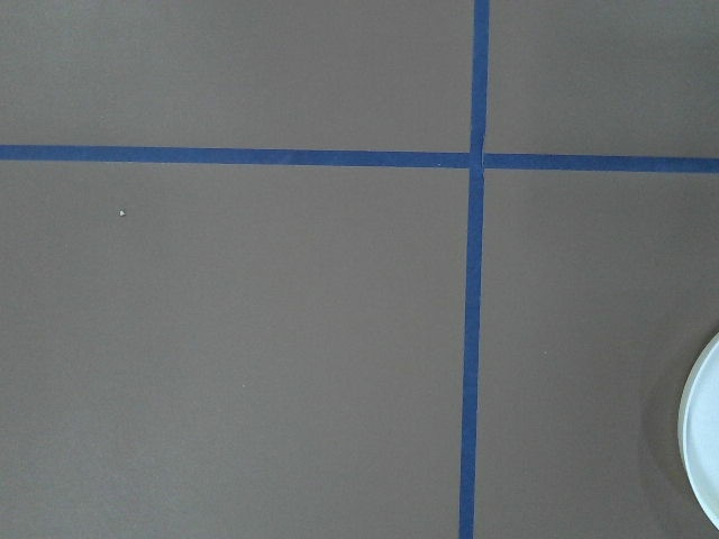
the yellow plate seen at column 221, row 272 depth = not in the image
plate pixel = column 708, row 448
